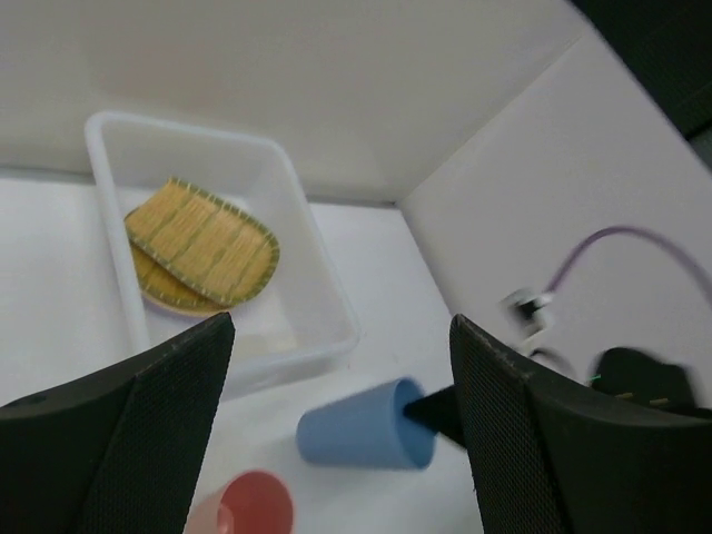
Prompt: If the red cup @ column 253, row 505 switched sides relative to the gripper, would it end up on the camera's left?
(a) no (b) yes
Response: (a)

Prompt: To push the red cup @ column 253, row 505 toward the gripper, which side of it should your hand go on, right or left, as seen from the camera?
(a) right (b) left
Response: (b)

